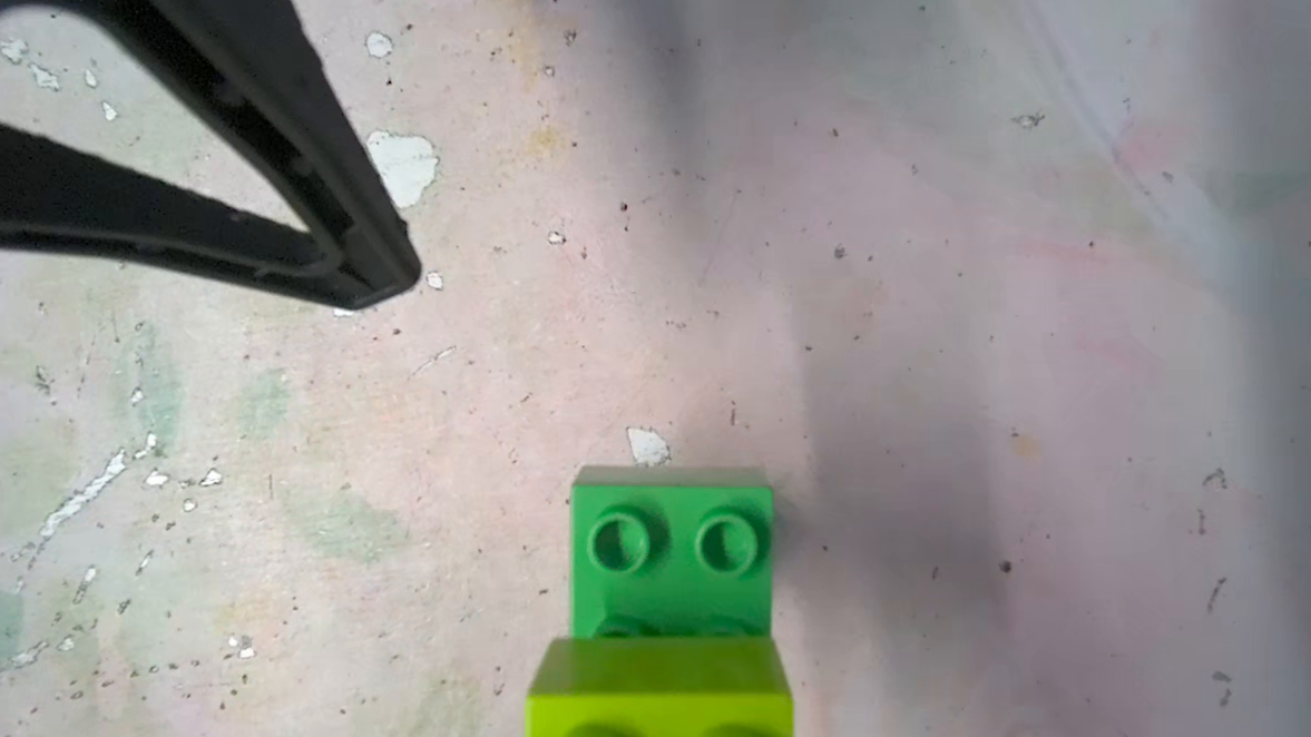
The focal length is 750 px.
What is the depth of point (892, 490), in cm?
21.7
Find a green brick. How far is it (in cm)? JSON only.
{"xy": [672, 547], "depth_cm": 10.2}
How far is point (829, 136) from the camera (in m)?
0.216
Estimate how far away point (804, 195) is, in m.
0.216
